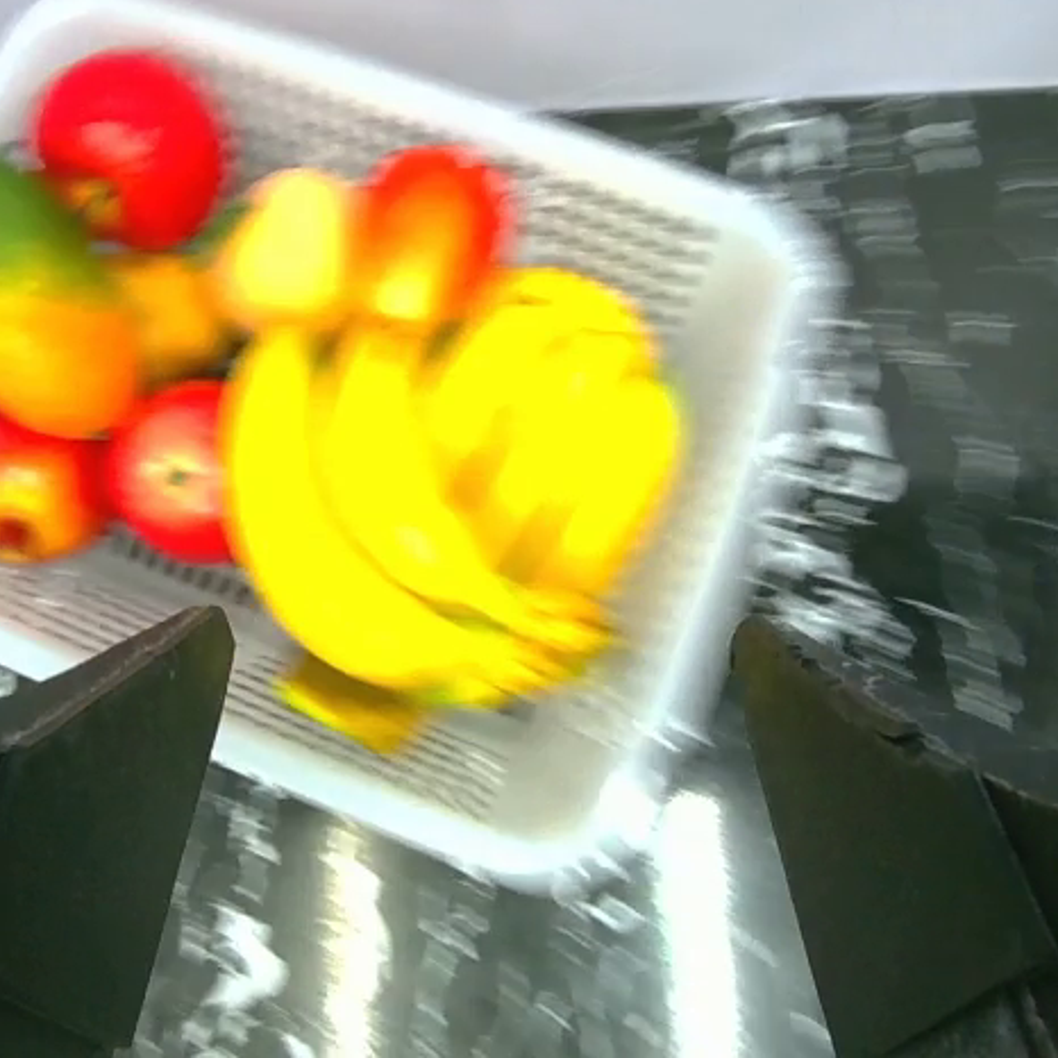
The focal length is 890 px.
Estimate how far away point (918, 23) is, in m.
0.412
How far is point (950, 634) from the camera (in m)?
0.402
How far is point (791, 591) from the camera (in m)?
0.409
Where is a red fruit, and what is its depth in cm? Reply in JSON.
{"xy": [123, 137], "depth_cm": 34.8}
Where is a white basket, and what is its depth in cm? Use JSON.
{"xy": [518, 795], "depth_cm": 33.5}
